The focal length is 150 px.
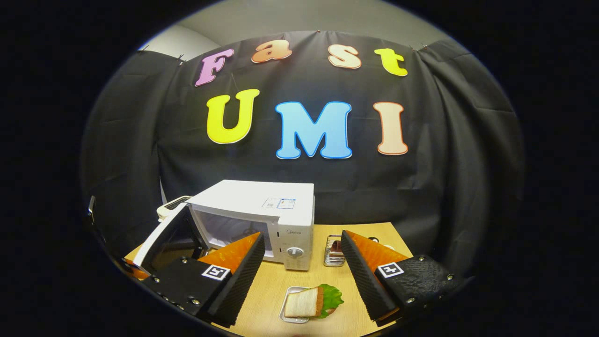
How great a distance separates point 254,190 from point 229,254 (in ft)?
1.446

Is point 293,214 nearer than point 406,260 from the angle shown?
No

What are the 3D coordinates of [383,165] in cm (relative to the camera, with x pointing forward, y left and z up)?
(64.0, -39.5, 3.5)

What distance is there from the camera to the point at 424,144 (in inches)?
22.63

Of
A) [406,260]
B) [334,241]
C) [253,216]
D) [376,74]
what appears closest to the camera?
[406,260]

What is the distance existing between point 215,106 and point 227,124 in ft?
0.482

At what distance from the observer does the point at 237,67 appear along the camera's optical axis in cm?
56.7

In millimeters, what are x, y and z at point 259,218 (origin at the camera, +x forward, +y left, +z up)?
(347, 102, -130)

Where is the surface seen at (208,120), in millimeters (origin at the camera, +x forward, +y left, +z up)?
(626, 474, 298)

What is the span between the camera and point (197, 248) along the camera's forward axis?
0.395 metres

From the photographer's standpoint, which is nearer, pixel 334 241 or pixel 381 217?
pixel 334 241

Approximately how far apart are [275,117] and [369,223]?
2.488ft

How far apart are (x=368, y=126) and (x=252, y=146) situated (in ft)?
1.783

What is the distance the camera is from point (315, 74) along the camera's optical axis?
58.2cm

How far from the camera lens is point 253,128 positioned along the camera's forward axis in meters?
0.635

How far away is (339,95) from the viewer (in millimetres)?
604

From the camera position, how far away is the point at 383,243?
20.23 inches

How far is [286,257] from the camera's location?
0.358m

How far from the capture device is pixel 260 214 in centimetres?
34.6

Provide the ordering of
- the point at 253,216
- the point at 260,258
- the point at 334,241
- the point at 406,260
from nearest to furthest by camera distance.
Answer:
the point at 406,260, the point at 260,258, the point at 253,216, the point at 334,241

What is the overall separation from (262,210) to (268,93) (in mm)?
573

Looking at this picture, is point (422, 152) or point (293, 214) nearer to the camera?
point (293, 214)

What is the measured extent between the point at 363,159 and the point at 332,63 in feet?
1.926
